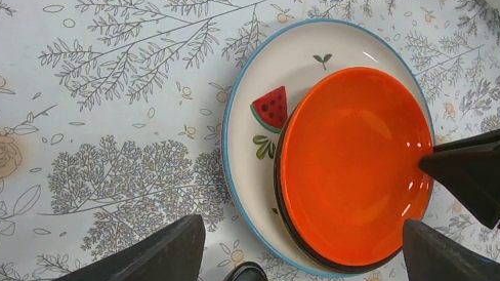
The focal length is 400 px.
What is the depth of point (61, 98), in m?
0.25
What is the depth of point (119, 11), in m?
0.27
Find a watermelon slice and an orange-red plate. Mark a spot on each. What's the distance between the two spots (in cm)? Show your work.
Watermelon slice: at (268, 109), depth: about 30.0 cm
Orange-red plate: at (358, 136), depth: about 32.0 cm
Difference in the image plane: about 7.1 cm
Depth difference = 32.0 - 30.0 = 2.0 cm
Total distance = sqrt(difference in the image plane^2 + depth difference^2) = sqrt(7.1^2 + 2.0^2) = 7.4 cm
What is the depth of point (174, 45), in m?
0.28
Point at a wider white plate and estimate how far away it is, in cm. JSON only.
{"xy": [291, 56], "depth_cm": 30.9}
